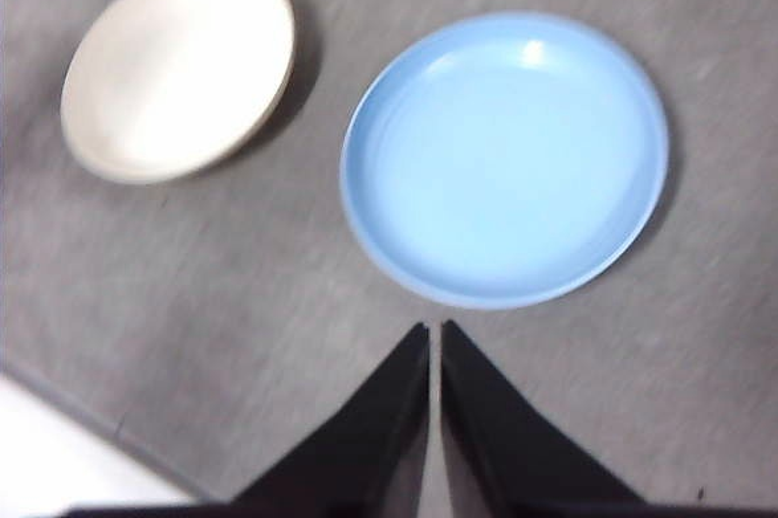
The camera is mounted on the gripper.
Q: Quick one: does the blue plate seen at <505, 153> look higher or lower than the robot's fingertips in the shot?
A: higher
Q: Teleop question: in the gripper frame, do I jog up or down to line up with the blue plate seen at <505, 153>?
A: down
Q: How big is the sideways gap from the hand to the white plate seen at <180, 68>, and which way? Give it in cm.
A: left 20.3 centimeters
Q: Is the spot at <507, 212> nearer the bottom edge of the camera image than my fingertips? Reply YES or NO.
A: NO
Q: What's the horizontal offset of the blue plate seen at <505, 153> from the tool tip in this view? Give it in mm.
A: right 48 millimeters
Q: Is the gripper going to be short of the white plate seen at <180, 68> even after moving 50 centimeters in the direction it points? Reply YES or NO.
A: NO
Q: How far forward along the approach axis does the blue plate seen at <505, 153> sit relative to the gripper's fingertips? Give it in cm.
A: 26.9 centimeters
